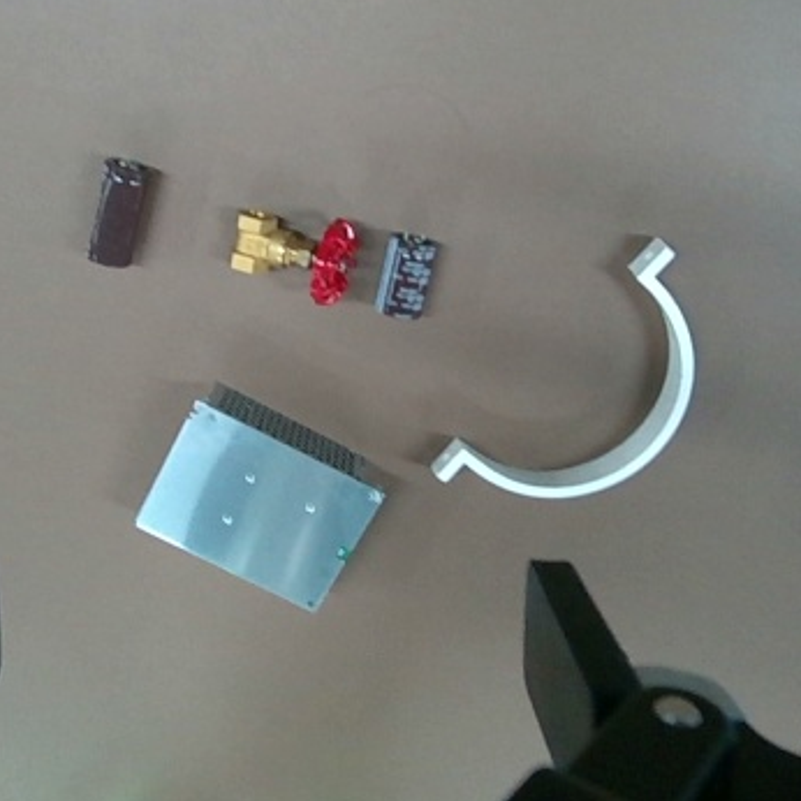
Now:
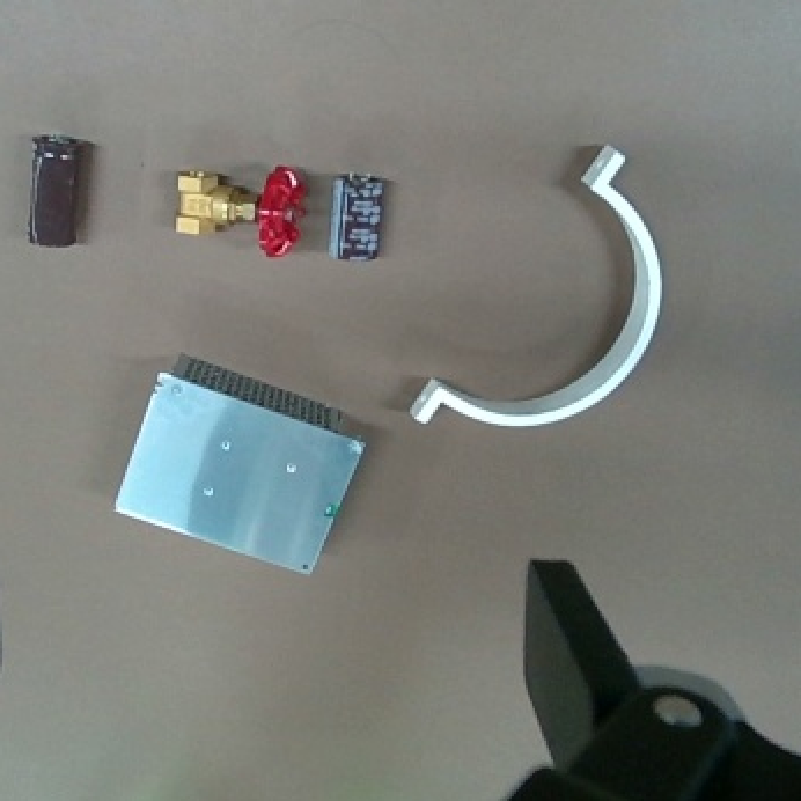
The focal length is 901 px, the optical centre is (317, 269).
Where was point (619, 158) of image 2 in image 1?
[668, 253]
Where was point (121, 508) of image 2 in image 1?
[141, 524]
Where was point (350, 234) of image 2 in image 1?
[398, 293]
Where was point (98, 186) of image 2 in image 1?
[160, 213]
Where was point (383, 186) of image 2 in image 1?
[435, 250]
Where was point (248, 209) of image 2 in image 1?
[303, 256]
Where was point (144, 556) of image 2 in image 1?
[155, 572]
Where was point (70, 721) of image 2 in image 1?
[61, 720]
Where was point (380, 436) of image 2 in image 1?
[400, 488]
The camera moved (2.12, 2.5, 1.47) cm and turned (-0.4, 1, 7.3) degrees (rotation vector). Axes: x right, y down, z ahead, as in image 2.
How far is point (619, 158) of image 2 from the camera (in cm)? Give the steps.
Match in image 1: (668, 253)
Lens distortion: small
Corrected for the turn = (668, 253) rotated by (0.4, -1, -7.3) degrees = (645, 204)
Parallax in y = 204 - 158 = 46 px
Pixels from centre = 204 - 269 = -65 px
Depth = (focal length · move down - pixels from centre · move ahead) / parallax = (901 · 2.5 - (-65) · 1.47) / 46 = (2252.5 - (-95.55)) / 46 = 2348.05 / 46 = 51.0 cm
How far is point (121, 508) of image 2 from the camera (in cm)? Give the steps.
Match in image 1: (141, 524)
Lens distortion: small
Corrected for the turn = (141, 524) rotated by (0.4, -1, -7.3) degrees = (159, 539)
Parallax in x = 159 - 121 = 38 px
Pixels from centre = 159 - 317 = -158 px
Depth = (focal length · move right - pixels from centre · move ahead) / parallax = (901 · 2.12 - (-158) · 1.47) / 38 = (1910.12 - (-232.26)) / 38 = 2142.38 / 38 = 56.4 cm
